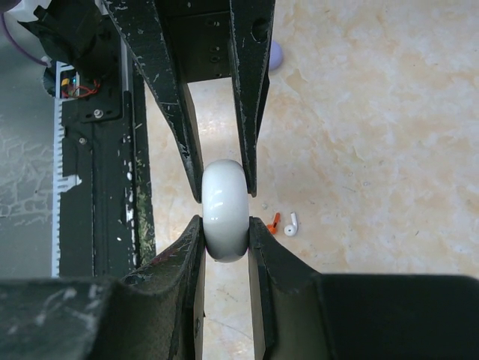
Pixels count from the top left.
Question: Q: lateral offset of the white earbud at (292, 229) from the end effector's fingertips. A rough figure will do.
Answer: Right by 8 cm.

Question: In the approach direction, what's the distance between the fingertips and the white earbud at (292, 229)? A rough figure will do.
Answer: 13 cm.

